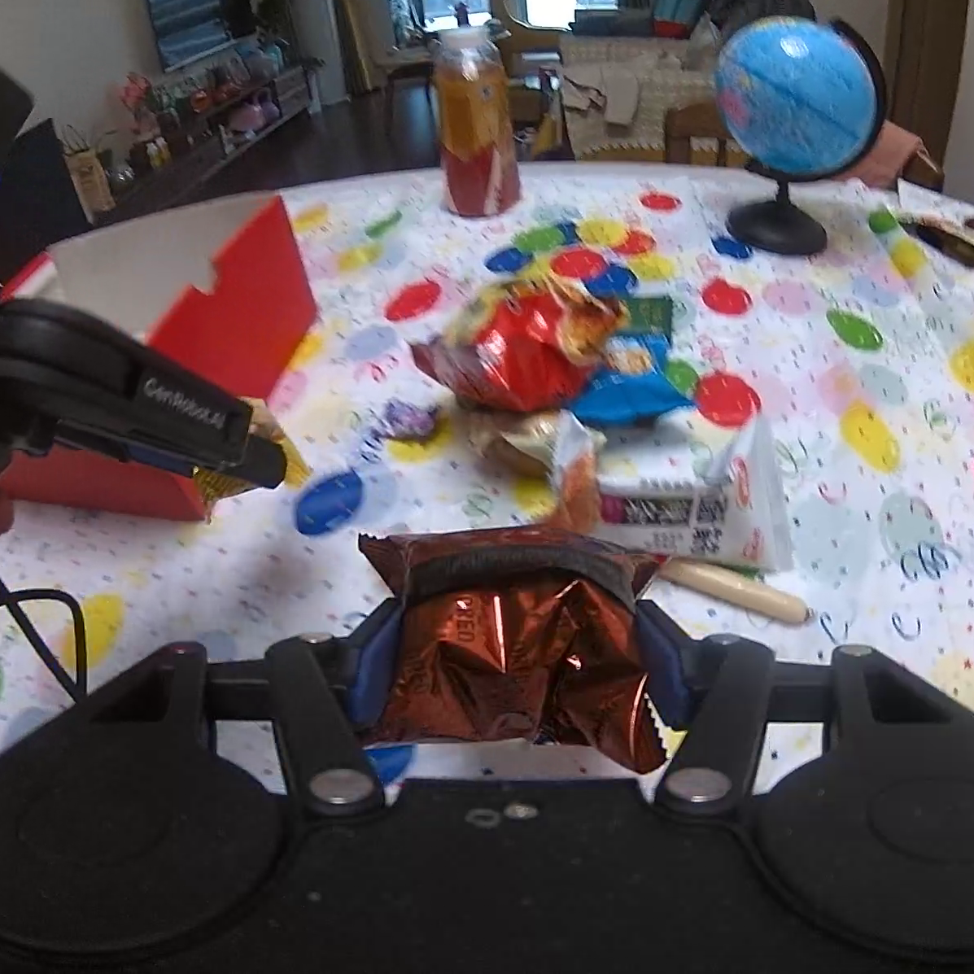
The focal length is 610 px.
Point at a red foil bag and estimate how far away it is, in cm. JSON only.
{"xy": [519, 622], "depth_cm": 12.8}
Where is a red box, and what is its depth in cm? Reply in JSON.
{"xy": [243, 311], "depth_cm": 34.5}
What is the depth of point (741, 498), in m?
0.247
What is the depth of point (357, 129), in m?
3.351
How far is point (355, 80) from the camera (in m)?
4.027
